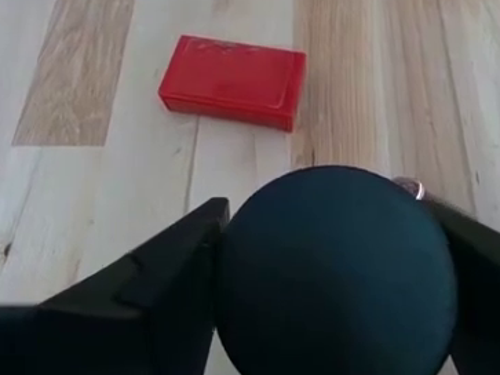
Measure how far the round black cap is from the gripper's fingertips.
Answer: 30 mm
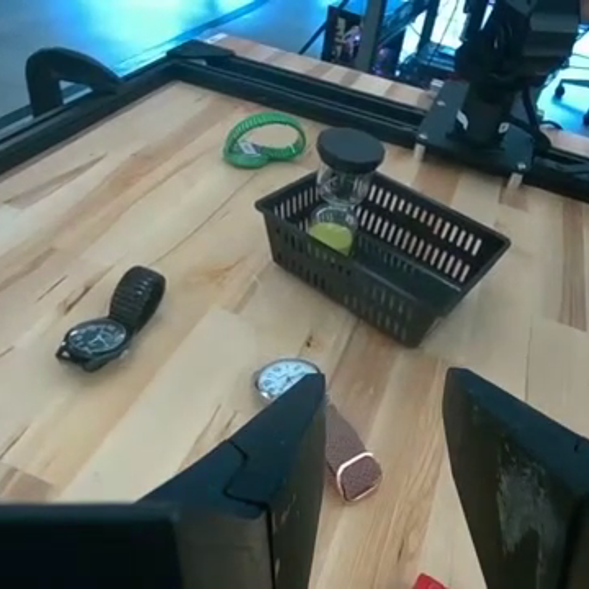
Measure how far the black watch is from the gripper's fingertips.
Answer: 251 mm
